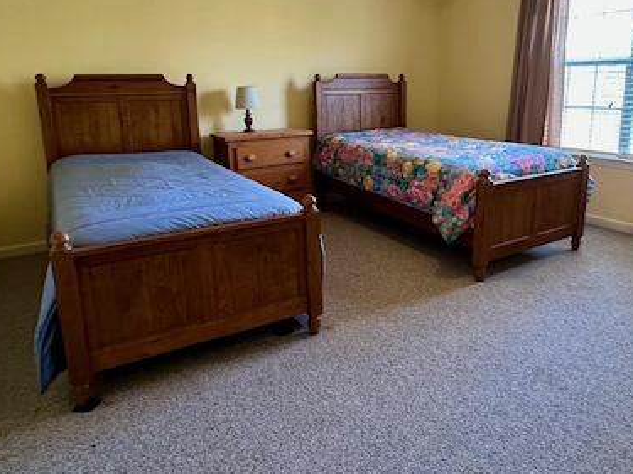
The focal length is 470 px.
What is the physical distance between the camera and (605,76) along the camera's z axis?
3.69m

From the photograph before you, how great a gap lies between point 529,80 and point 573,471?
3.55 m

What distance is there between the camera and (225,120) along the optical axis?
14.3 ft

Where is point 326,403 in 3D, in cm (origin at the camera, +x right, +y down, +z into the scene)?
(5, 68, 205)

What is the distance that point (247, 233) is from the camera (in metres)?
2.27

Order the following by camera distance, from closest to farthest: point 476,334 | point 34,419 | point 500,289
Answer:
point 34,419
point 476,334
point 500,289

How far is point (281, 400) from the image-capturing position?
209 centimetres

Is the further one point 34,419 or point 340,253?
point 340,253

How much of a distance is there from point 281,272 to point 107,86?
2.42m

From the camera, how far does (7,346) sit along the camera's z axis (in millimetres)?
2632

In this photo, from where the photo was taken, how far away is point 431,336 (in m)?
2.49

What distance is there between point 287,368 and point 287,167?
227cm

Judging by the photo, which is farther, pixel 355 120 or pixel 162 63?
pixel 355 120

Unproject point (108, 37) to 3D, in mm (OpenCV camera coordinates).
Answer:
(-1663, -1627, 3788)

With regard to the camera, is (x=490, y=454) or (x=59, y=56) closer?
(x=490, y=454)

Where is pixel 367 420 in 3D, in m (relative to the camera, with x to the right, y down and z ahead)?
(0.21, 0.71, 1.94)

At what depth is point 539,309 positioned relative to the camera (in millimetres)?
2685

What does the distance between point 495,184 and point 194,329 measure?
1.96m

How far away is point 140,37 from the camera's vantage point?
153 inches

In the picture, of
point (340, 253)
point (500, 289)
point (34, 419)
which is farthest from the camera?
point (340, 253)

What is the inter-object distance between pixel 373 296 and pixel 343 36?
304cm

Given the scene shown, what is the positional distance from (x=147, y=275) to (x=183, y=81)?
2.55 m

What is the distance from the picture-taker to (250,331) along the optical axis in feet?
8.73
